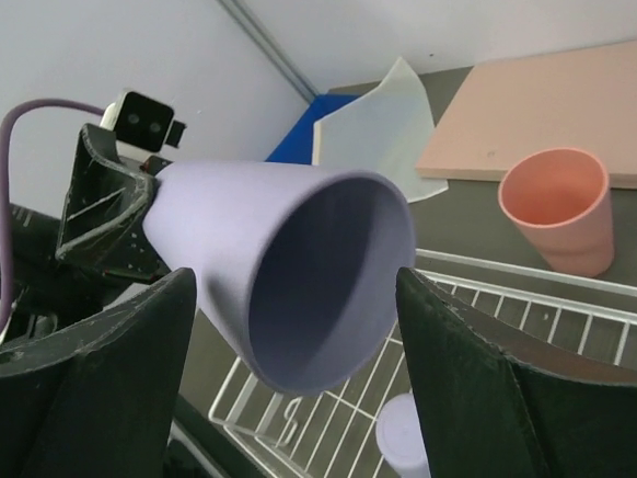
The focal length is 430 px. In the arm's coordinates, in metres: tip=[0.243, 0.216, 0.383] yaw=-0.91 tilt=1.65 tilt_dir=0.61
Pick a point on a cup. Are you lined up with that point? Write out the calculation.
Cup: pixel (555, 193)
Going straight down, the gripper lands at: (295, 276)
Offset right in the picture ≈ 0.111 m
Offset up in the picture ≈ 0.229 m
Picture right, in the arm's axes = (cos(yaw), sin(yaw)) = (cos(-0.91), sin(-0.91)) = (0.614, -0.790)
Picture up, in the arm's axes = (-sin(yaw), cos(yaw)) = (0.790, 0.614)
Move = offset right * picture right + offset up * picture up = 0.111 * (0.614, -0.790) + 0.229 * (0.790, 0.614) = (0.249, 0.053) m
Target = tip + move = (0.243, 0.216) + (0.249, 0.053) = (0.492, 0.269) m
Length of the move = sqrt(0.249^2 + 0.053^2) = 0.255 m
Lined up (within 0.02 m)? 0.255 >= 0.02, so no
